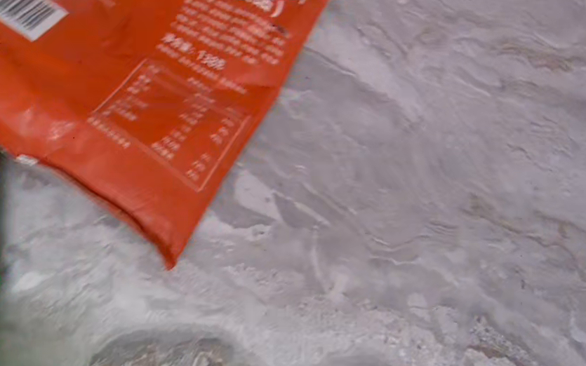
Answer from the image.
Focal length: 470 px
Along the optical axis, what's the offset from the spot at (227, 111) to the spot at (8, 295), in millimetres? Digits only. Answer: -60
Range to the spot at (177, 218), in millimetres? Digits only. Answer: 260
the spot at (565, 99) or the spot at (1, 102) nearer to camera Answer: spot at (1, 102)
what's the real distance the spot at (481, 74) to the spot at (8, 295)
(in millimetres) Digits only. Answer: 332
